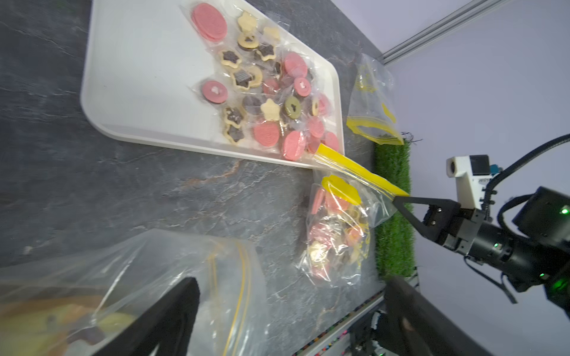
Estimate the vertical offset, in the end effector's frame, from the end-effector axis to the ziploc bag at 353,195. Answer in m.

It's 0.088m down.

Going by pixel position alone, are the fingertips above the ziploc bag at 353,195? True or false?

False.

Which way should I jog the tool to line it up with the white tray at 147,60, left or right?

Left, that's it.

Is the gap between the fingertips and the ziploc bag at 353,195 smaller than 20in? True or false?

True

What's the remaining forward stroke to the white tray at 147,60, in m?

Around 0.188m forward.

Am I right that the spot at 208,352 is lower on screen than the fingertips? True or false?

True.

